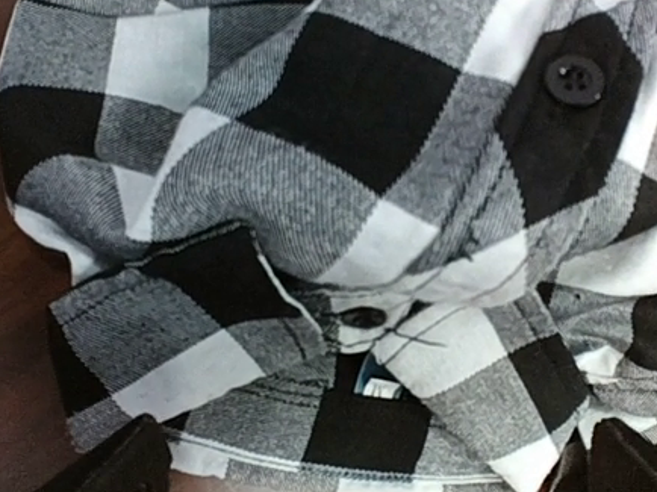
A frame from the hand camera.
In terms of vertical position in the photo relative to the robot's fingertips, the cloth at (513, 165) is further up.
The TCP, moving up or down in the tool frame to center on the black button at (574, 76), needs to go 6.7 centimetres up.
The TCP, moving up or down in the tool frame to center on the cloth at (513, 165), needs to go 5.2 centimetres up.
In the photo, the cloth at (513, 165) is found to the right of the gripper.
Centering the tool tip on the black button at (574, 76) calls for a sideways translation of 4.0 centimetres to the right.
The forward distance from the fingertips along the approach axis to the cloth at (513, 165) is 2.5 centimetres.
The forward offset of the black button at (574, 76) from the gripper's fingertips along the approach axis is 3.7 centimetres.
